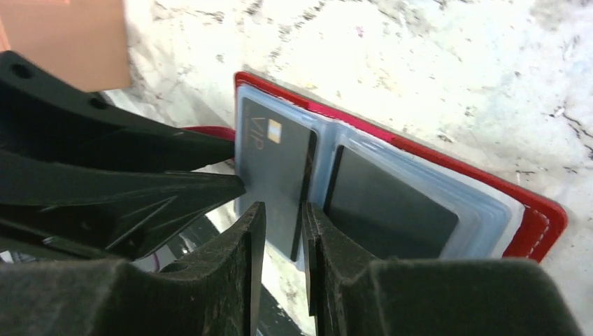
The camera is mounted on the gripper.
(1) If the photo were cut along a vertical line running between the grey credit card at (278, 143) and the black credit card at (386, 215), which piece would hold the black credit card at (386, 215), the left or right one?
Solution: right
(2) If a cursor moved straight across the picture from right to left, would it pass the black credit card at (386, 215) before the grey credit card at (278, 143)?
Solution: yes
